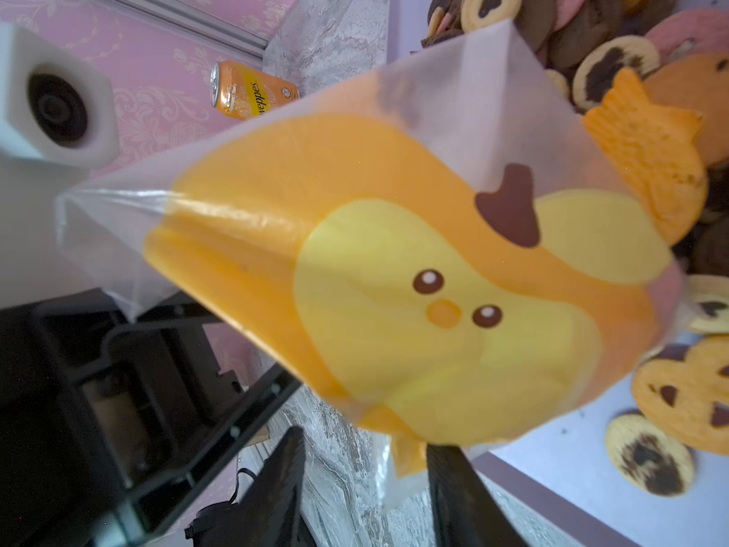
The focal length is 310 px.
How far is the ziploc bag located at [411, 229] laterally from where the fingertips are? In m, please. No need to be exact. Right 0.01 m
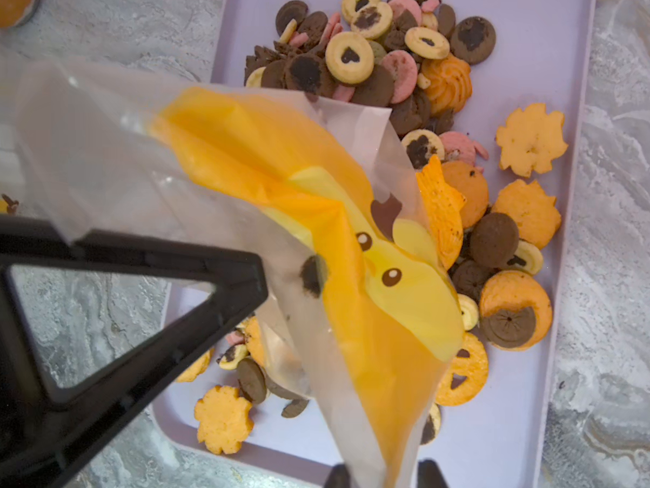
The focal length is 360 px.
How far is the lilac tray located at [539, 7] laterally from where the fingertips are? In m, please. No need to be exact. Right 0.11 m
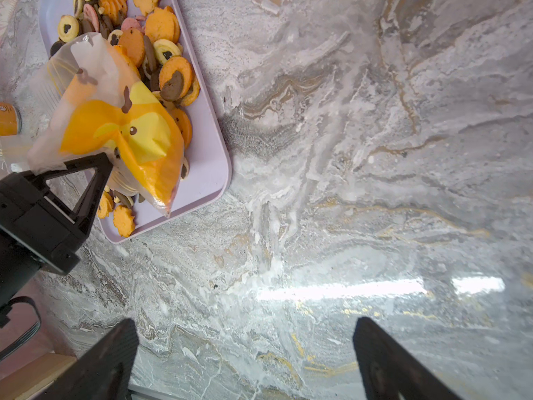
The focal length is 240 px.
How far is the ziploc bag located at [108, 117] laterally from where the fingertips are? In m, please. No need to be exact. Left 0.12 m
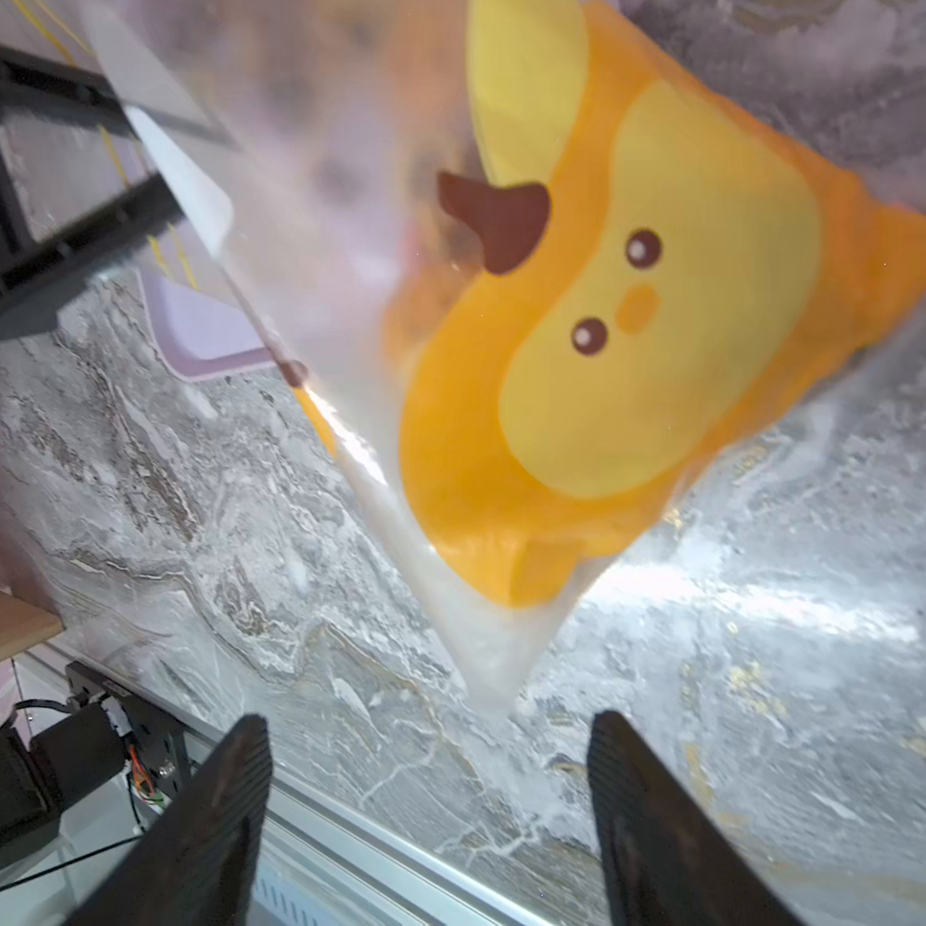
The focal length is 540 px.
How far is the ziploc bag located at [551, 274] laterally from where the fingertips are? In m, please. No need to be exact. Right 0.03 m
